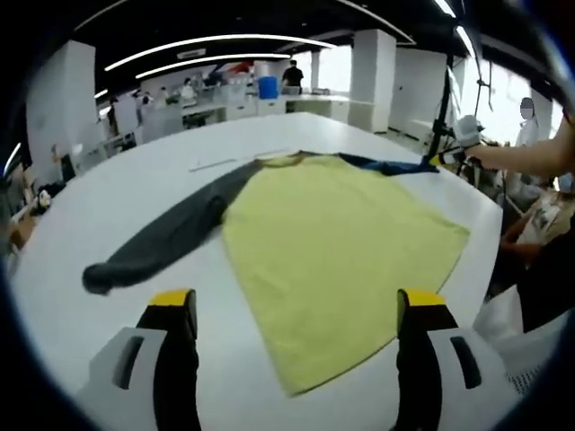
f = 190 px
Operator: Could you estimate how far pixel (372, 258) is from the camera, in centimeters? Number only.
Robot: 22.2
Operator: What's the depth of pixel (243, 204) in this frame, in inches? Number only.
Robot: 12.0
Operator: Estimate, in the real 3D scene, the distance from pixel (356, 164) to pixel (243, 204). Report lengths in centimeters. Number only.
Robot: 28.5
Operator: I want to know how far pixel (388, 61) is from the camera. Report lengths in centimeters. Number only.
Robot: 294.4
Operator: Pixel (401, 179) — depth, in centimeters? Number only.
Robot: 40.4
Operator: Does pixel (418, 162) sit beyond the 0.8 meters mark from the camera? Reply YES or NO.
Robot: NO.
